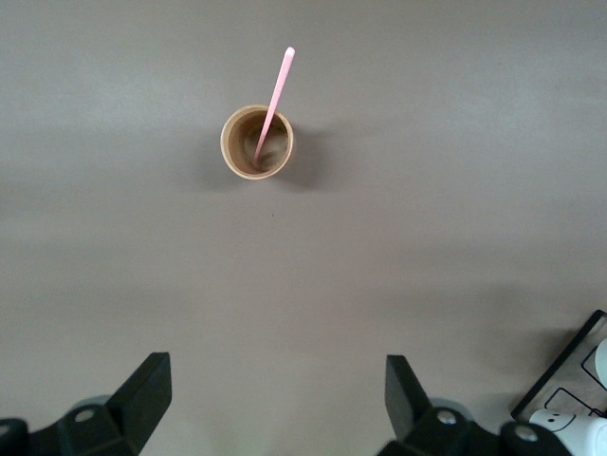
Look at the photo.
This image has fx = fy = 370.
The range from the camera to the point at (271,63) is 50.7 cm.
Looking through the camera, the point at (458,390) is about 60.6 cm away.
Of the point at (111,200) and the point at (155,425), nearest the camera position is the point at (155,425).
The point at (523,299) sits 57.3 cm from the camera.
